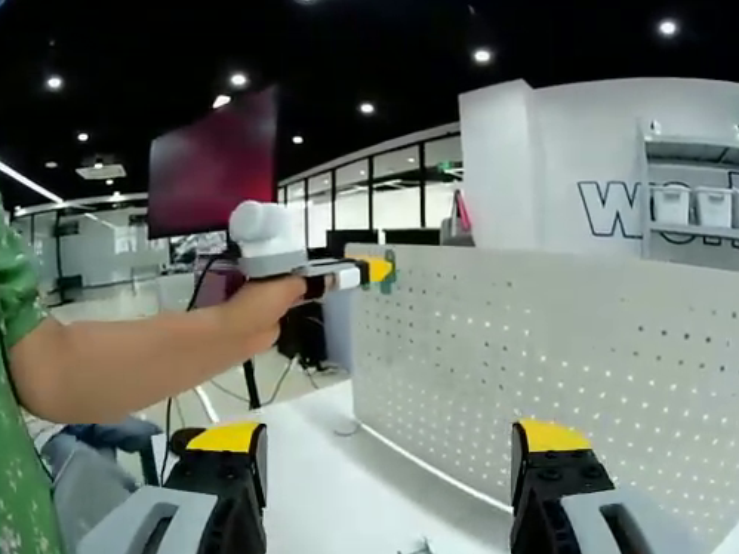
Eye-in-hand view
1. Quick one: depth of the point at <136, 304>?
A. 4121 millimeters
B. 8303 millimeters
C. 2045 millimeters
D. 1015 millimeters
A.
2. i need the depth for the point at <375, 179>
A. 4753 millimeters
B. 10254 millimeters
A.
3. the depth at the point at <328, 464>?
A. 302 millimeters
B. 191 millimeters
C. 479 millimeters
C.
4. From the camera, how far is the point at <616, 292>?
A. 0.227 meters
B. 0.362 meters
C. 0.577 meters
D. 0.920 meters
A.
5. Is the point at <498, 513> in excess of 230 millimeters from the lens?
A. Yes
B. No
A.
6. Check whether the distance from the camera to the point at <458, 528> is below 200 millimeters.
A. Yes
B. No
B.
